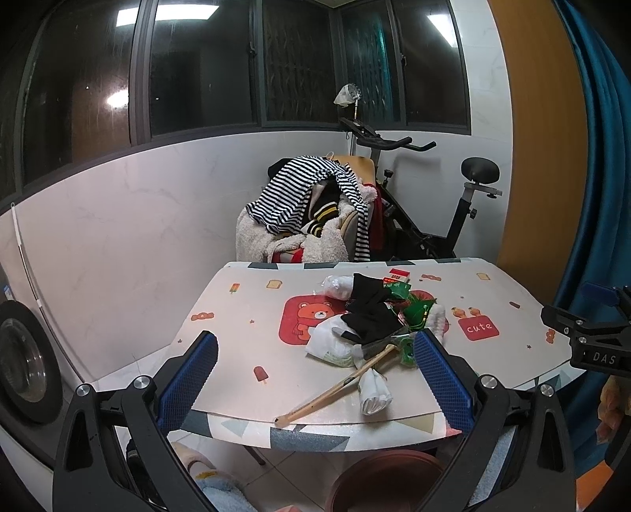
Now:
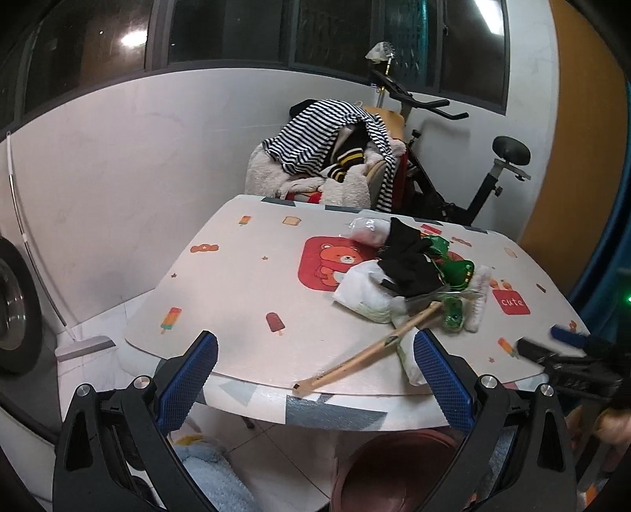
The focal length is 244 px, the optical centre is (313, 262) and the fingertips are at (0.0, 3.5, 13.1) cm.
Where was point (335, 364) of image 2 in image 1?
[306, 402]
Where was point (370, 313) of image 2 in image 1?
[335, 360]
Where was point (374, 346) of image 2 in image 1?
[336, 386]
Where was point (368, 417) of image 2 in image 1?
[334, 441]
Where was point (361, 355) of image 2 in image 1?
[326, 393]
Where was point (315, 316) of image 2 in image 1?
[292, 366]
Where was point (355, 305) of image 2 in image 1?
[322, 355]
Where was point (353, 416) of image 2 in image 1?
[322, 440]
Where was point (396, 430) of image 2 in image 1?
[359, 450]
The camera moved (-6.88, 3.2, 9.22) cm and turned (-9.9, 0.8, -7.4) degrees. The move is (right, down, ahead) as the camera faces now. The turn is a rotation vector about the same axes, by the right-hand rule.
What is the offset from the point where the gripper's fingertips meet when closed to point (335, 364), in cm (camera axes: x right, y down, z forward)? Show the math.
In image 1: (306, 402)
Lens distortion: too large to triangulate
Estimated depth ≈ 29.2 cm
Right of the camera ≈ 2.8 cm
Down from the camera ≈ 13.2 cm
Offset = (right, down, depth) - fingertips = (2.8, 13.2, 29.2) - (0.0, 3.5, 13.1) = (2.8, 9.7, 16.1) cm
Between the fingers? no
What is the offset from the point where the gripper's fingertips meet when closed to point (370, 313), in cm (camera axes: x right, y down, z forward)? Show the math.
In image 1: (335, 360)
Lens distortion: small
Without the rotation = (335, 360) rotated by (9.9, -0.8, 7.4) degrees = (321, 315)
Shift in x = 321 - 370 = -49 px
Pixels from centre = 321 - 313 = 8 px
Depth = (focal length · move right - pixels from centre · move ahead) / shift = (244 · (-6.88) - 8 · 9.22) / (-49) = (-1678.72 - 73.76) / (-49) = -1752.48 / (-49) = 35.8 cm
Right of the camera ≈ 8.5 cm
Down from the camera ≈ 7.8 cm
Offset = (right, down, depth) - fingertips = (8.5, 7.8, 35.8) - (0.0, 3.5, 13.1) = (8.5, 4.3, 22.7) cm
Between the fingers? no
